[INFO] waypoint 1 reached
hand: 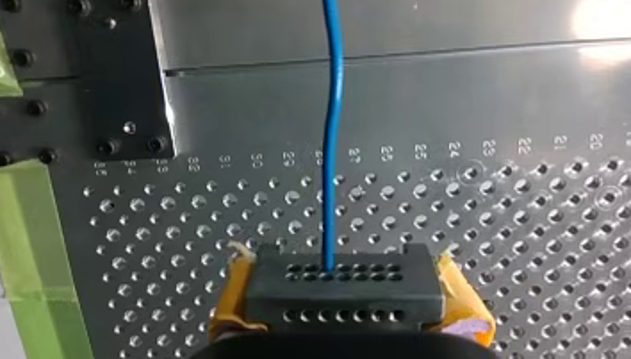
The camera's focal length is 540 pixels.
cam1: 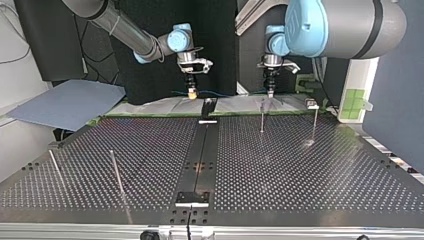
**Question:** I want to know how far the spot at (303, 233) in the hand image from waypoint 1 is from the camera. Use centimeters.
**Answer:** 34.3 centimeters

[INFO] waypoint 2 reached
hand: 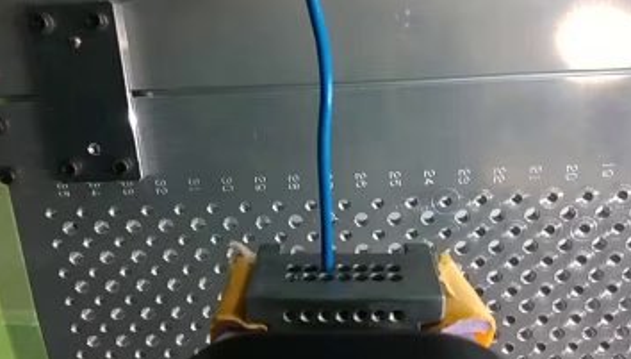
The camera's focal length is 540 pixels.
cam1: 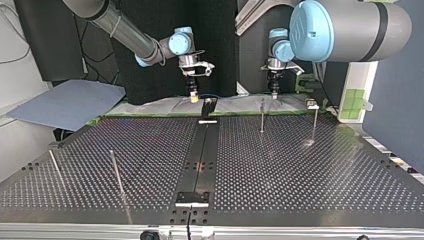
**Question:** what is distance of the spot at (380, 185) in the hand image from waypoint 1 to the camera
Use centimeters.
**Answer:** 32.8 centimeters

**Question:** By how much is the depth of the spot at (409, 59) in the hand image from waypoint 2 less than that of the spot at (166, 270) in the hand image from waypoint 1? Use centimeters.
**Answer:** 6.6 centimeters

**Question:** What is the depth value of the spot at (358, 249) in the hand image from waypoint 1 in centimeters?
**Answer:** 34.3 centimeters

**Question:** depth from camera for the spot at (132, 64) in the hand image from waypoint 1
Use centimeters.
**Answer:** 31.8 centimeters

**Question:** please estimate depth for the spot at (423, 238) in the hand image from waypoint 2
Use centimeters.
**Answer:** 32.2 centimeters

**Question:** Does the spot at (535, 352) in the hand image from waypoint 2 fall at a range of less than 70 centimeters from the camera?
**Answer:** yes

